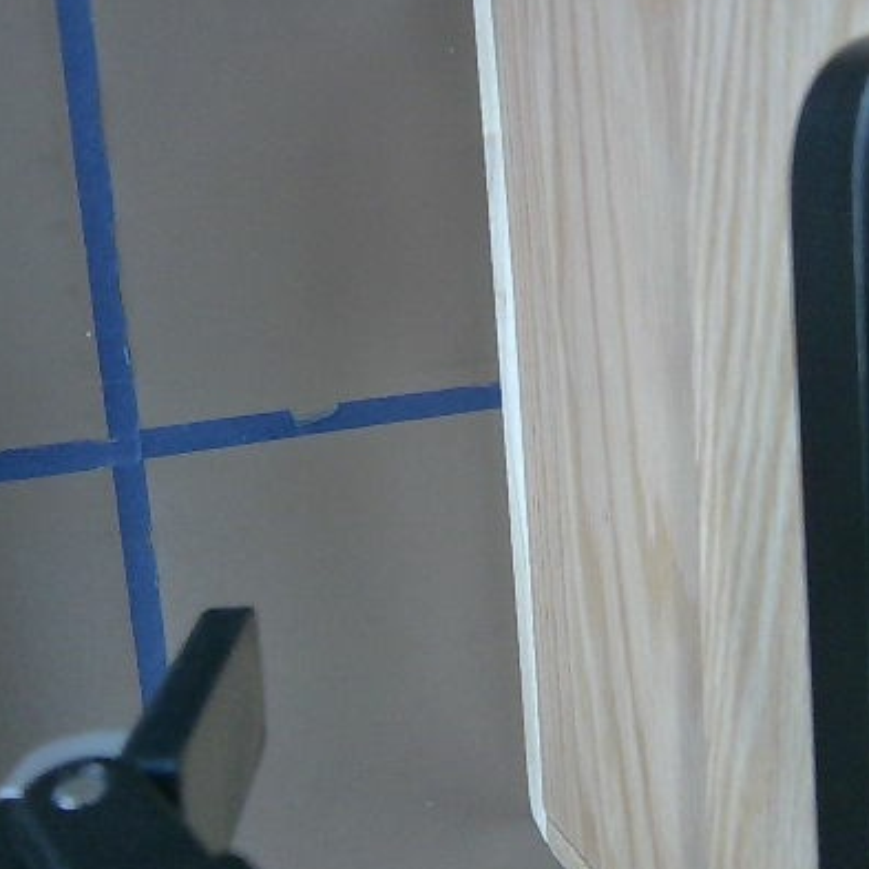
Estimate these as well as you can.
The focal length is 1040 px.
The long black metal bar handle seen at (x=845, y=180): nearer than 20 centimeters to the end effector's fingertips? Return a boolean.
true
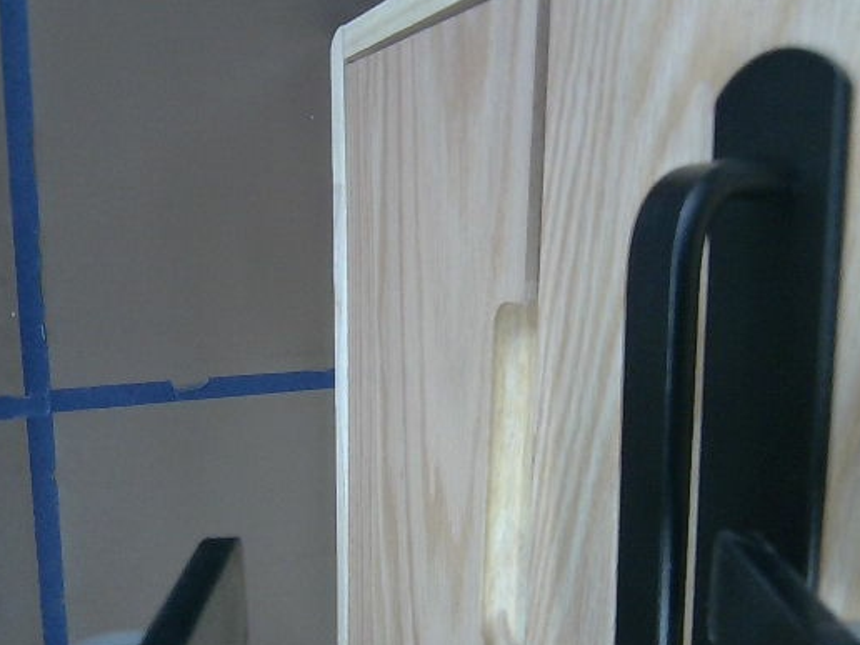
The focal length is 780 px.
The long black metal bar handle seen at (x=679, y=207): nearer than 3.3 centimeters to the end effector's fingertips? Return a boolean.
false
